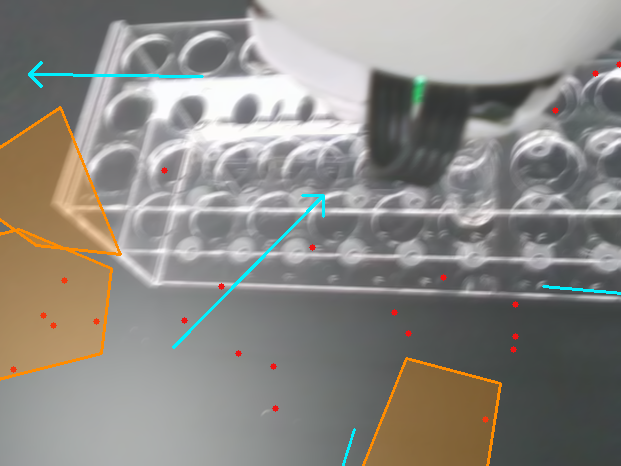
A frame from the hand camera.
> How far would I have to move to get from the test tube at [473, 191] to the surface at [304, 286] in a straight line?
approx 7.7 cm
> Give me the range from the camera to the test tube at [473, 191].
Maybe 27.0 cm.
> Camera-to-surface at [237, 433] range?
Its depth is about 26.3 cm.
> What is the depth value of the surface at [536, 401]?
It's about 24.2 cm away.
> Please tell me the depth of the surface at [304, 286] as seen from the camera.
That's 28.2 cm.
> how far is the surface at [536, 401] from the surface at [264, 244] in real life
roughly 12.1 cm
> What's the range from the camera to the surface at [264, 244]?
It's about 28.9 cm away.
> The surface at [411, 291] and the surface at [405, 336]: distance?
Roughly 1.8 cm in a straight line.
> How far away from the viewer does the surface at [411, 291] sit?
Looks like 27.0 cm.
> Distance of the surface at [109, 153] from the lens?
The depth is 25.8 cm.
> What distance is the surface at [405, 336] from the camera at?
That's 26.3 cm.
